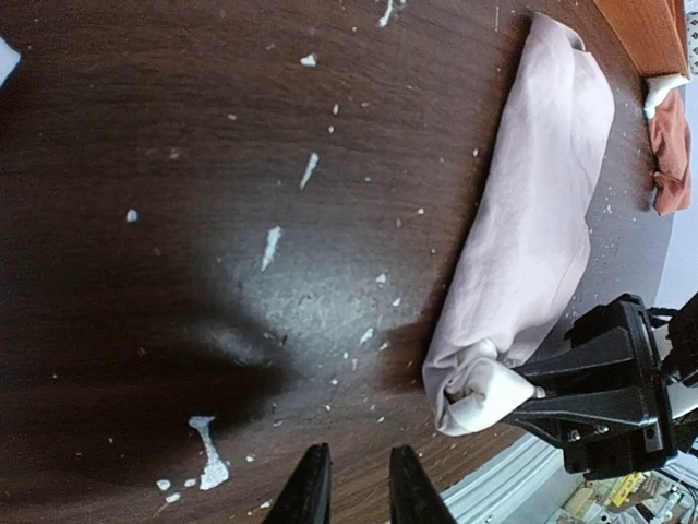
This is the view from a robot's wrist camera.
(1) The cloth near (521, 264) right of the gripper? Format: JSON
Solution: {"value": true}
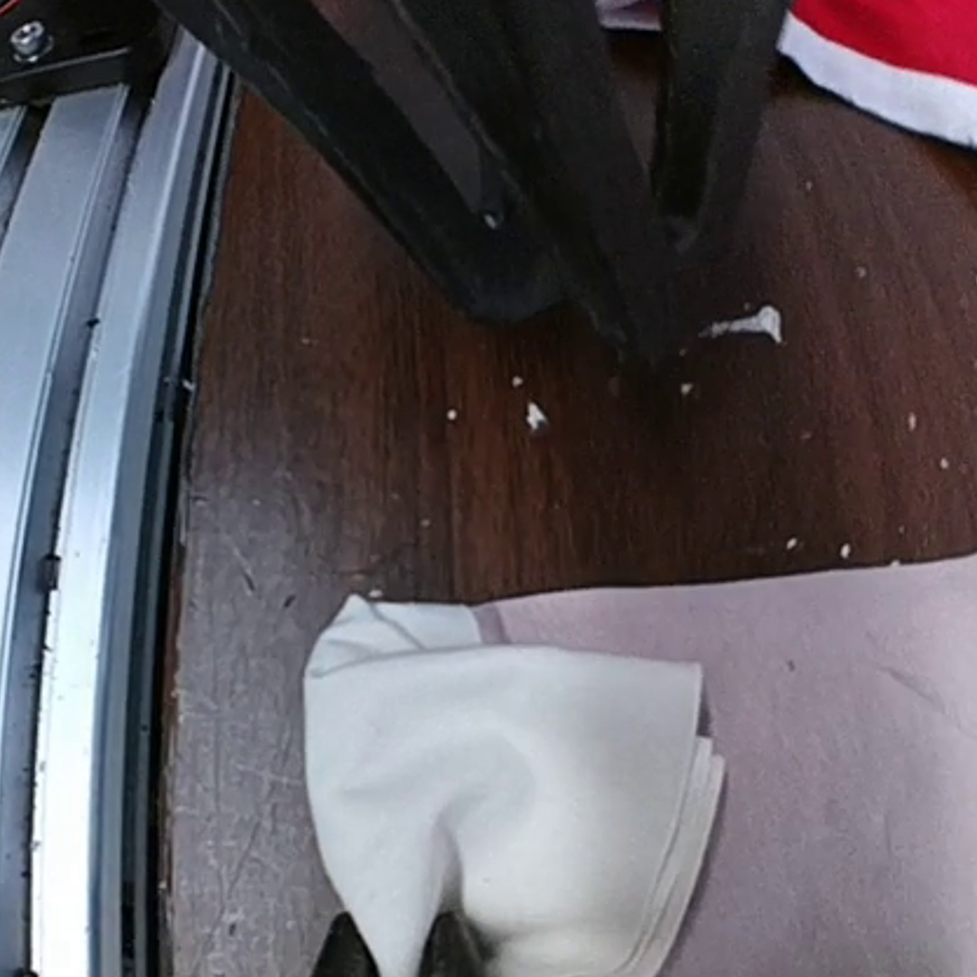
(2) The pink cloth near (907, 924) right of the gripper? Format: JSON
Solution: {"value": true}
